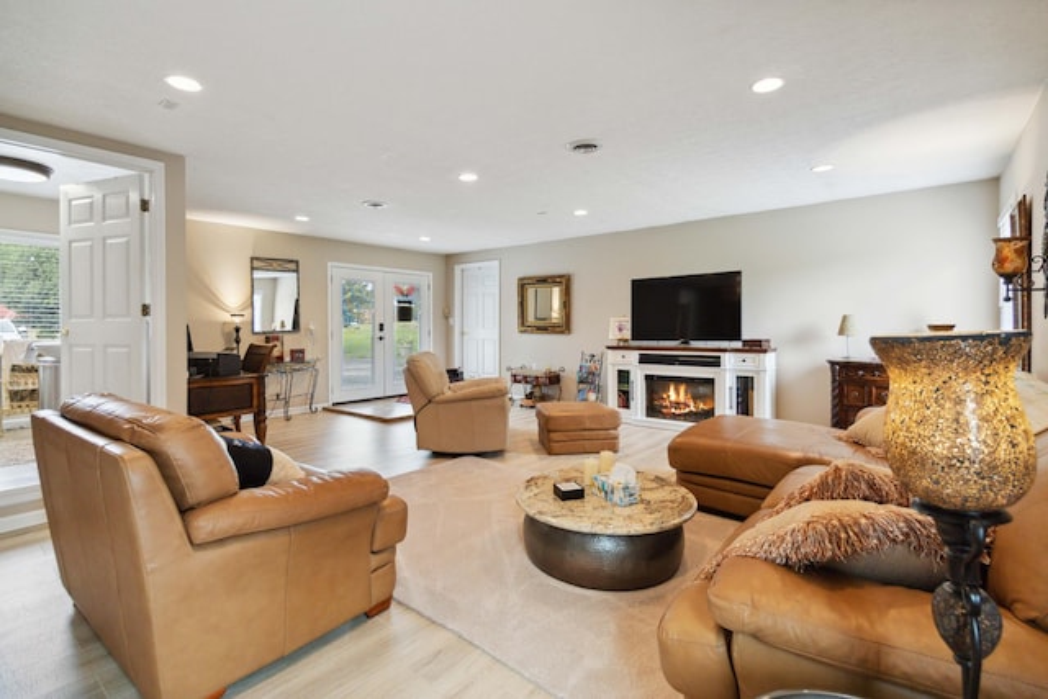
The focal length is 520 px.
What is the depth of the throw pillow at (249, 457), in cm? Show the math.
Endpoints: (232, 432), (253, 488)
True span ≈ 20.9 cm
Span in the image = √((253 - 232)² + (488 - 432)²) = 60 px
Distance from the camera = focal length × true span / span in the image = 520 × 20.9 / 60 = 181.1 cm
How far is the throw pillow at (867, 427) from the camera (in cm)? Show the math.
Endpoints: (882, 405), (882, 455)
True span ≈ 28.4 cm
Span in the image = 455 - 405 = 50 px
Distance from the camera = focal length × true span / span in the image = 520 × 28.4 / 50 = 295.4 cm
